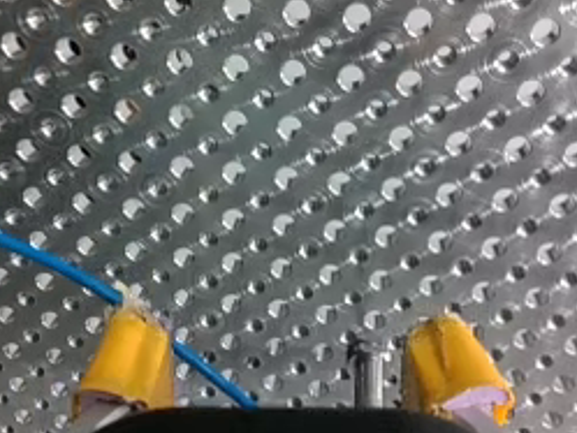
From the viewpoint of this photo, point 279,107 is 25.0 cm away.
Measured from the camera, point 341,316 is 28.8 cm away.
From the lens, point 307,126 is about 25.2 cm away.
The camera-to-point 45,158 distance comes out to 27.0 cm.
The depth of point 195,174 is 26.5 cm.
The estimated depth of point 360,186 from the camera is 26.0 cm.
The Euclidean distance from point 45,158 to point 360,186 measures 12.2 cm.
